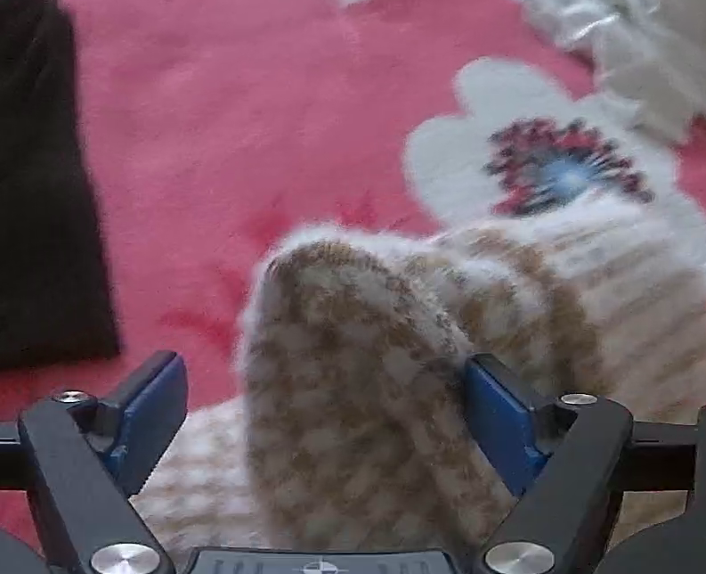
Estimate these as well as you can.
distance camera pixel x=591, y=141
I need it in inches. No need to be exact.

About 18 inches from the camera.

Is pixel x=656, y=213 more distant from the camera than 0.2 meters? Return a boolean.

True

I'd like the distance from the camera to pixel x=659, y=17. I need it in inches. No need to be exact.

Looks like 20 inches.

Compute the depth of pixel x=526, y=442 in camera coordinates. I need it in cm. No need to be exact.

Somewhere near 10 centimeters.

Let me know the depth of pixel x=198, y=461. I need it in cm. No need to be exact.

The camera is 23 centimeters from pixel x=198, y=461.

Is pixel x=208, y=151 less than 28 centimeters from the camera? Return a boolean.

False

